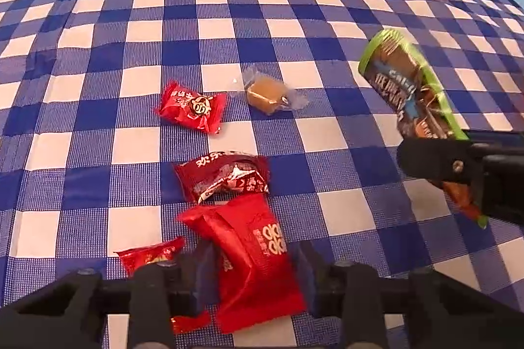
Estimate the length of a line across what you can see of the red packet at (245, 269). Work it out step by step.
Actual size ≈ 5.4 cm
Edge pixels: (223, 203), (264, 322)
Size in the image = √((264 − 223)² + (322 − 203)²) = 126 px
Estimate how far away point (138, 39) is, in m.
0.26
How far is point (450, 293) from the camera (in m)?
0.08
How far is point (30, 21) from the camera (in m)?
0.27
